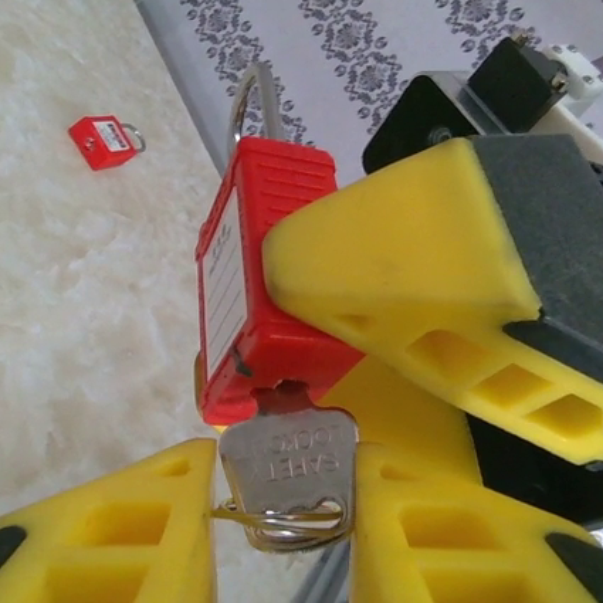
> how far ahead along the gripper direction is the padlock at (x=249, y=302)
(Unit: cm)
0.8 centimeters
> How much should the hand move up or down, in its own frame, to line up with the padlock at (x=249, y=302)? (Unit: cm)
up by 2.8 centimeters
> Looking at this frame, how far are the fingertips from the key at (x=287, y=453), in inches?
0.3 inches
